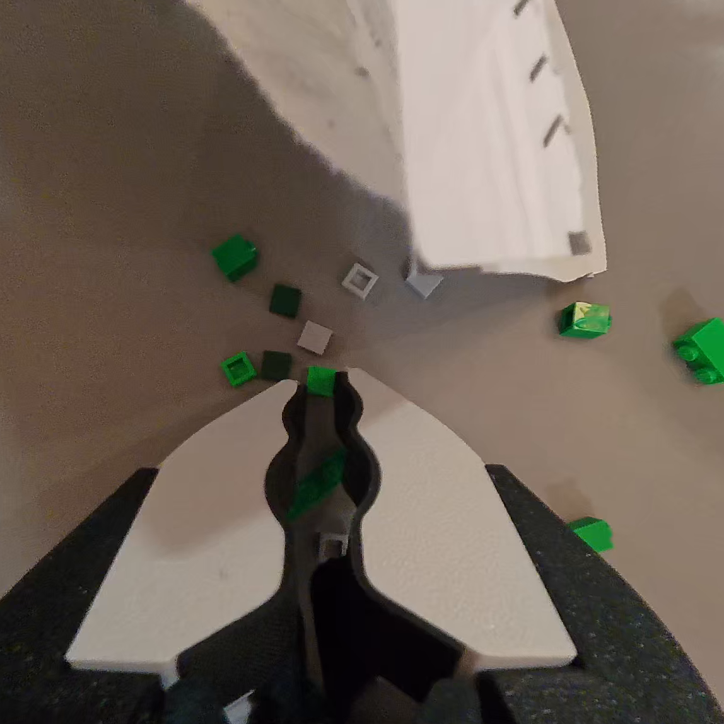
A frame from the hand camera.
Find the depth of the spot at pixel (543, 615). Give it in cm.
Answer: 6.7 centimeters
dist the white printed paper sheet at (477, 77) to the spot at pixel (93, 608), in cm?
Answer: 7.4 centimeters
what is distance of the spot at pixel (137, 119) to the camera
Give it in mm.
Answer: 155 millimeters
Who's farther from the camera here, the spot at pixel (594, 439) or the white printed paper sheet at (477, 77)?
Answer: the spot at pixel (594, 439)
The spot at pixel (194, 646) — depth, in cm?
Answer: 5.9 centimeters
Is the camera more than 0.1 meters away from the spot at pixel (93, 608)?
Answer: no
